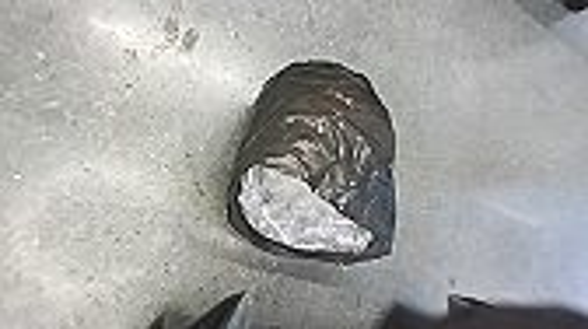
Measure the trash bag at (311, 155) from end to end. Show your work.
Actual span ~ 34.0 cm
Opposite edges: (311, 64), (311, 257)
Span in pixels = 257 - 64 = 193 px
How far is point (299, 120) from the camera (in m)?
0.446
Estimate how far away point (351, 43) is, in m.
0.801
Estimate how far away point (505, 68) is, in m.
1.079
